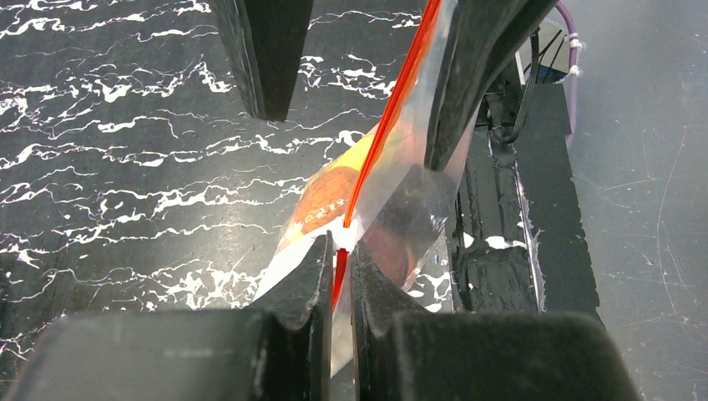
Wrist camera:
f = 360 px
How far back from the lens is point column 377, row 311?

The photo places point column 377, row 311 at a depth of 3.1 inches.

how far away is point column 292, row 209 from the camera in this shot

Point column 292, row 209 is at a depth of 15.6 inches.

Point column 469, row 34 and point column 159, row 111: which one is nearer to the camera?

Of point column 469, row 34 and point column 159, row 111, the one in front from the camera's view is point column 469, row 34.

